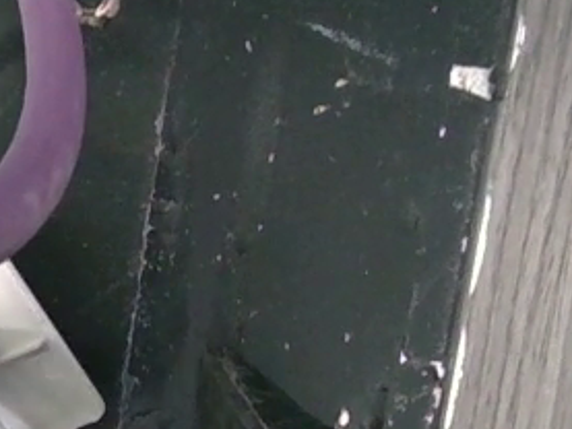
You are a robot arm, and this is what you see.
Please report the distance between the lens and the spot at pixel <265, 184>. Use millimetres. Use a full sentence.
The picture puts the spot at pixel <265, 184> at a depth of 158 mm.
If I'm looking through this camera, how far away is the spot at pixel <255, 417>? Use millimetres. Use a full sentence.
The distance between the lens and the spot at pixel <255, 417> is 105 mm.
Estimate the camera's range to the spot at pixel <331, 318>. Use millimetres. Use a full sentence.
The camera's distance to the spot at pixel <331, 318> comes out to 164 mm.
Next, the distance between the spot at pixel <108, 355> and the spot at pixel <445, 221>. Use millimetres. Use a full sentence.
From the spot at pixel <108, 355> to the spot at pixel <445, 221> it is 65 mm.
